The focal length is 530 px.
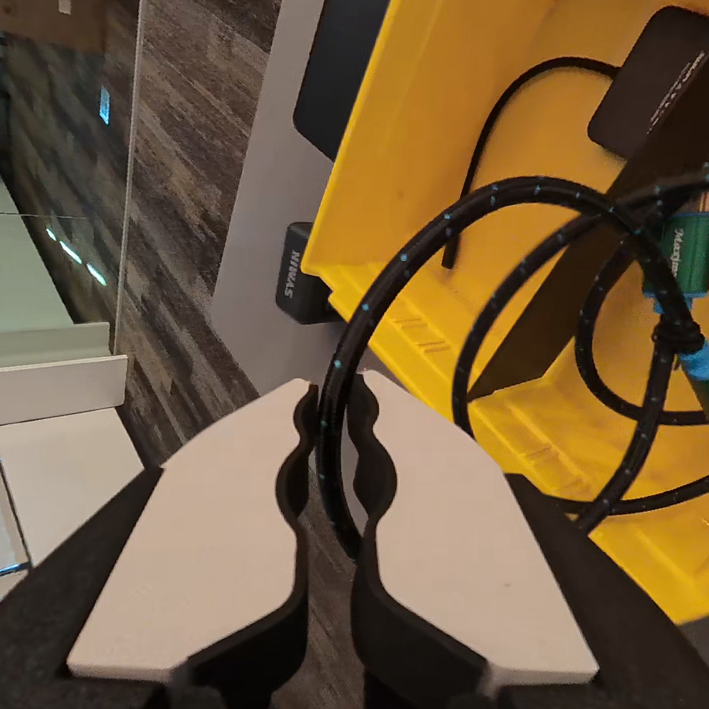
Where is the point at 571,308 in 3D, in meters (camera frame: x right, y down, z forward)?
(0.118, -0.022, 0.296)

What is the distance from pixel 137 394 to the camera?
10.458 ft

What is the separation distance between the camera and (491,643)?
0.063 m

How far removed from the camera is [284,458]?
96 millimetres

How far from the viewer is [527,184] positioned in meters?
0.137

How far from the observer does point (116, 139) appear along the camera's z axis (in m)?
2.904

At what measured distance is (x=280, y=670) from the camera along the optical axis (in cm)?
7.1

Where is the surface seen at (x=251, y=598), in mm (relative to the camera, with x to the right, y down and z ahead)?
(-14, 33, 68)

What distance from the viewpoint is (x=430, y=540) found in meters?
0.078

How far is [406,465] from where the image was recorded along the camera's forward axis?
95mm

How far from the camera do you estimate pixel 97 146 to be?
3.146m

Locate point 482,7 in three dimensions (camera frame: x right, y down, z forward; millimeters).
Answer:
(67, -179, 306)
